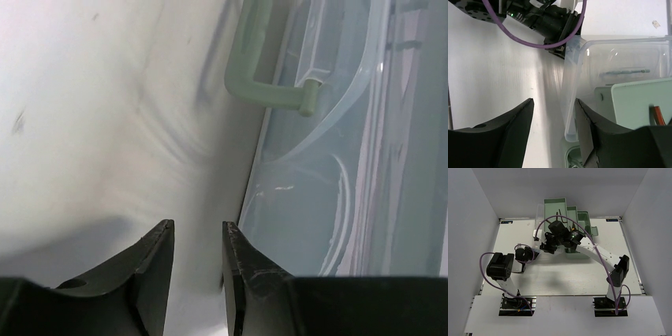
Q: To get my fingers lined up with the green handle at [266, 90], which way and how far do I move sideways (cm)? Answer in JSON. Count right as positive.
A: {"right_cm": 4.4}
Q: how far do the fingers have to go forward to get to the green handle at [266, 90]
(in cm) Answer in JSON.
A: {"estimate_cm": 10.9}
